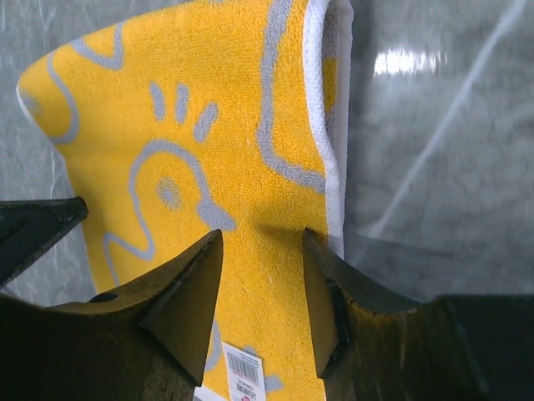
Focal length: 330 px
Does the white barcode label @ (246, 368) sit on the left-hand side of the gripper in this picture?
Yep.

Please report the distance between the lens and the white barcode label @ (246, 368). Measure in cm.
~19.6 cm.

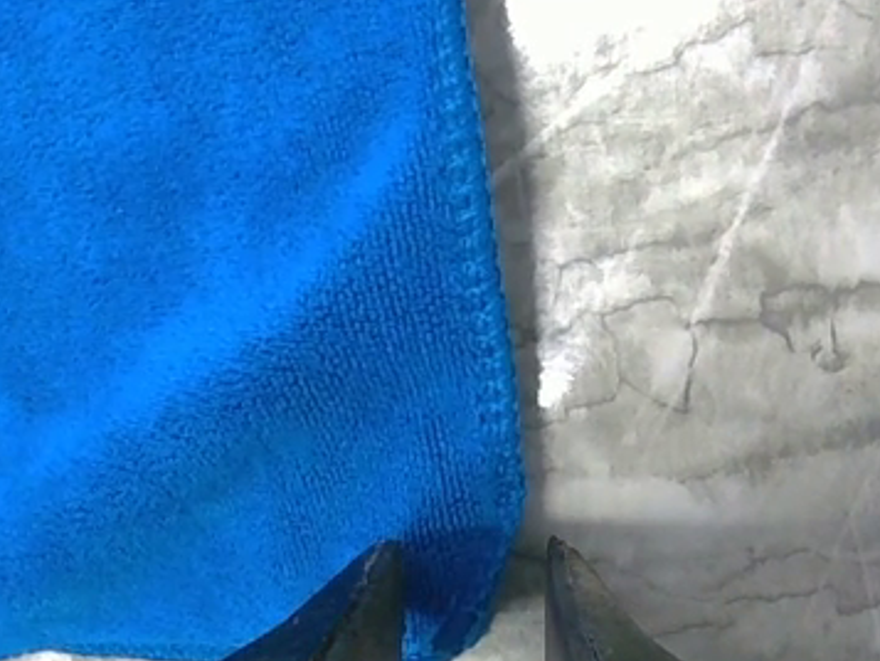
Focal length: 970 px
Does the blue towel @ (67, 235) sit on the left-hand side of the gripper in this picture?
Yep.

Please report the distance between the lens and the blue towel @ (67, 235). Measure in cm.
~16.3 cm.

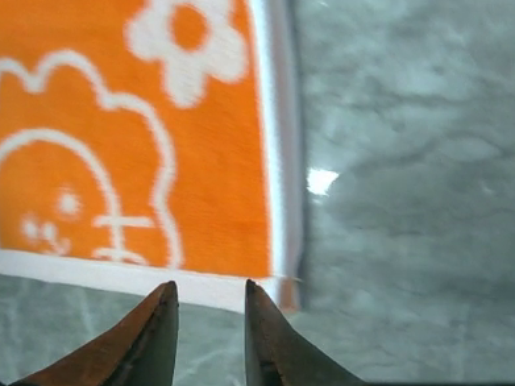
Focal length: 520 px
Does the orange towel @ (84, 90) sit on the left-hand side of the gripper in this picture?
Yep.

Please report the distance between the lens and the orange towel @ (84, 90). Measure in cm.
~21.6 cm.

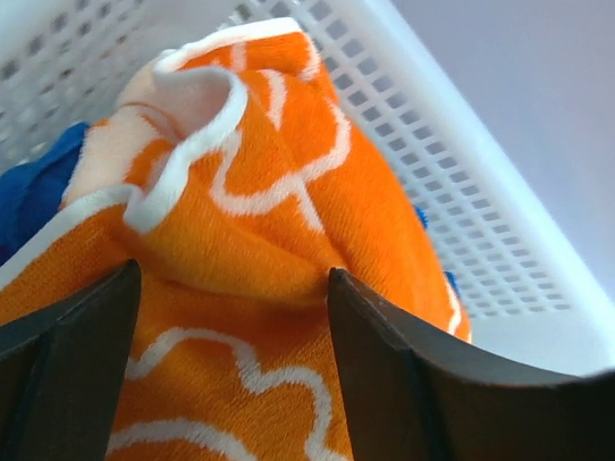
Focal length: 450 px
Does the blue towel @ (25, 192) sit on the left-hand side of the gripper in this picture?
Yep.

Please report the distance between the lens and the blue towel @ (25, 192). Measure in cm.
~14.7 cm.

